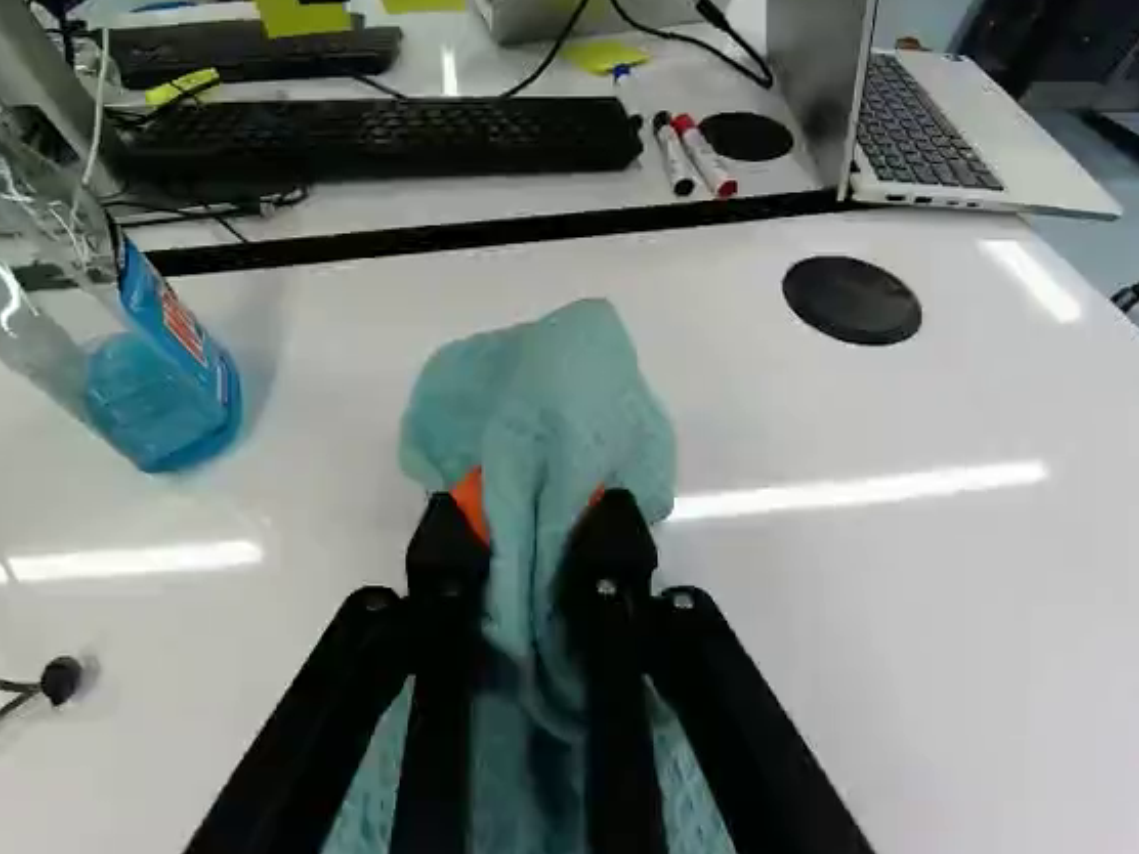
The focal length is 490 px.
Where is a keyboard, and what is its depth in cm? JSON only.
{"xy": [386, 134], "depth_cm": 42.2}
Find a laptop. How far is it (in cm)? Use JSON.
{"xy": [957, 130], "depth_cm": 44.7}
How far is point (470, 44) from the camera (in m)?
0.614
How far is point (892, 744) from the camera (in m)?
0.194
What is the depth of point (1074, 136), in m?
1.966
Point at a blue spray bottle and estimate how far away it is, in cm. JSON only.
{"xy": [160, 377], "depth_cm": 23.2}
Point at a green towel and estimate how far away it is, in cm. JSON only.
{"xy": [537, 398], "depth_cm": 13.6}
